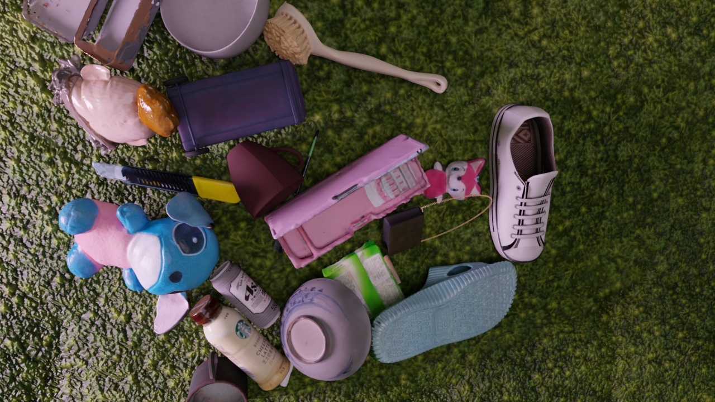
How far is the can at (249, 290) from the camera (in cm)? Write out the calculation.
Edge pixels: (216, 268), (274, 322)
Physical size across the line of sight ≈ 11.3 cm
Size in pixels = √((274 - 216)² + (322 - 268)²) = 79 px
Focal length ≈ 510 px
Depth = focal length × physical size / size in pixels = 510 × 11.3 / 79 = 72.9 cm
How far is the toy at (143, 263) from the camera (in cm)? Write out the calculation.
Edge pixels: (66, 259), (218, 259)
Physical size across the line of sight ≈ 20.0 cm
Size in pixels = 218 - 66 = 152 px
Depth = focal length × physical size / size in pixels = 510 × 20.0 / 152 = 67.1 cm
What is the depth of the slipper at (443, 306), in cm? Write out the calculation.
Edge pixels: (372, 328), (516, 282)
Physical size across the line of sight ≈ 23.2 cm
Size in pixels = √((516 - 372)² + (328 - 282)²) = 151 px
Depth = focal length × physical size / size in pixels = 510 × 23.2 / 151 = 78.4 cm
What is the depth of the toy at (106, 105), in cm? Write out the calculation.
Edge pixels: (51, 78), (175, 130)
Physical size across the line of sight ≈ 16.1 cm
Size in pixels = √((175 - 51)² + (130 - 78)²) = 134 px
Depth = focal length × physical size / size in pixels = 510 × 16.1 / 134 = 61.3 cm
